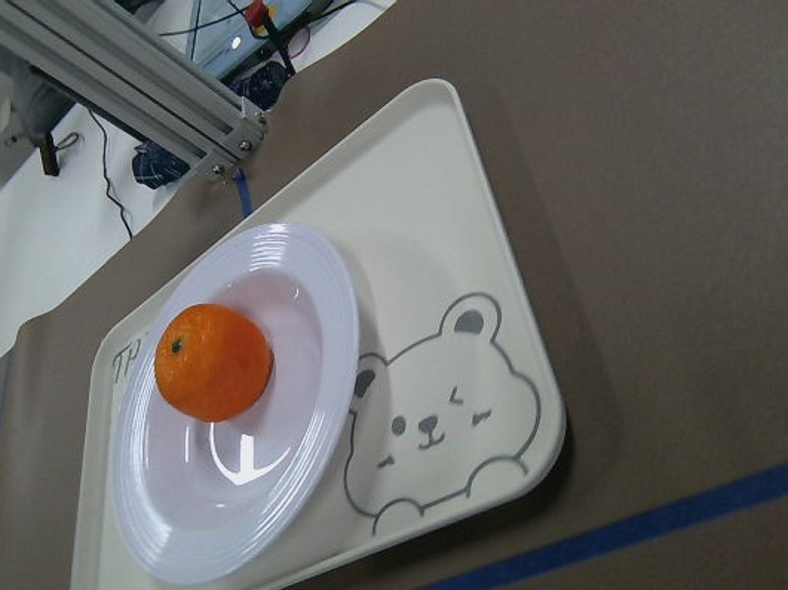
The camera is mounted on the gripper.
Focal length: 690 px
**Which way must the tray at (454, 430) move to reach the orange at (214, 355), left or right?**
left

**The plate at (207, 492) doesn't move. Which way, right or left, does the tray at (454, 430) need to travel in the image to reach it?**
left

**Check this for me: is the orange at (214, 355) narrower than 4 centimeters?**
no

**To drag the orange at (214, 355) across to the plate at (207, 492), does it go up or down in the image?**
down

